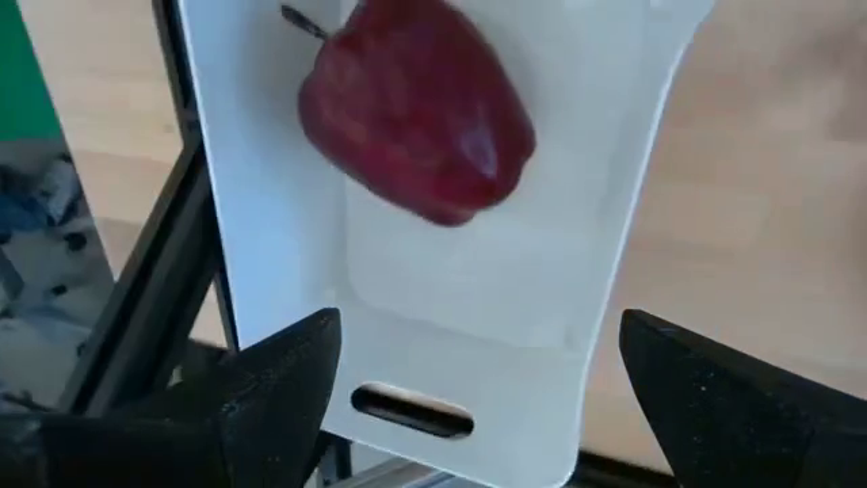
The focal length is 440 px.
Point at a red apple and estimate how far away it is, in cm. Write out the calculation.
Location: (416, 111)
Edge pixels: (302, 126), (516, 93)
Span in the image = √((516 − 302)² + (126 − 93)²) = 217 px
Physical span ≈ 7.6 cm
Depth = focal length × physical span ÷ span in the image = 440 × 7.6 ÷ 217 = 15.4 cm
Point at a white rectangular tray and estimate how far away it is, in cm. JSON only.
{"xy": [421, 293], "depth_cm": 22.6}
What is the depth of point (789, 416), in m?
0.061
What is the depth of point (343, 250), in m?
0.215
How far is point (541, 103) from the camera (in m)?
0.183
